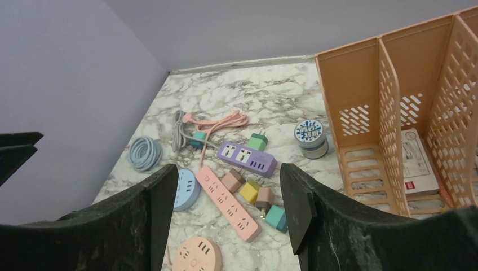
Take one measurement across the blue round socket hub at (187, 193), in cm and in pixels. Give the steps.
True span ≈ 9.8 cm
Endpoints: (185, 209), (191, 171)
Span in the image = √((191 - 185)² + (209 - 171)²) = 38 px
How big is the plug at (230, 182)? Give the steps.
True span ≈ 4.5 cm
Endpoints: (226, 187), (239, 174)
Span in the image = √((239 - 226)² + (187 - 174)²) = 18 px
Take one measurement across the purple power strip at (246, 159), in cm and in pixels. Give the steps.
True span ≈ 5.0 cm
Endpoints: (244, 167), (250, 148)
Span in the image = √((250 - 244)² + (167 - 148)²) = 20 px
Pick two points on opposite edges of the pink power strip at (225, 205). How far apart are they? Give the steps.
True span ≈ 4.4 cm
Endpoints: (220, 210), (234, 197)
Span in the image = √((234 - 220)² + (210 - 197)²) = 19 px
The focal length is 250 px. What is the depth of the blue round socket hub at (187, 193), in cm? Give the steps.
Distance from the camera = focal length · true span / span in the image = 250 · 9.8 / 38 = 64.5 cm
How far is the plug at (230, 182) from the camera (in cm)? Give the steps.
Distance from the camera = focal length · true span / span in the image = 250 · 4.5 / 18 = 62.5 cm
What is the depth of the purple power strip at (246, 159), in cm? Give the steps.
Distance from the camera = focal length · true span / span in the image = 250 · 5.0 / 20 = 62.5 cm
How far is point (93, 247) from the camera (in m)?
0.060
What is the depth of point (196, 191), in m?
0.629
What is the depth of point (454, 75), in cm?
31.5
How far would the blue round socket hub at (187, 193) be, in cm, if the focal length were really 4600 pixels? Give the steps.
Distance from the camera = focal length · true span / span in the image = 4600 · 9.8 / 38 = 1186.3 cm
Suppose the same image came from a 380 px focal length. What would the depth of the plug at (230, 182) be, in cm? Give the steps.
Distance from the camera = focal length · true span / span in the image = 380 · 4.5 / 18 = 95.0 cm
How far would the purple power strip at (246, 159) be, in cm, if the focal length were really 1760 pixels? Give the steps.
Distance from the camera = focal length · true span / span in the image = 1760 · 5.0 / 20 = 440.0 cm
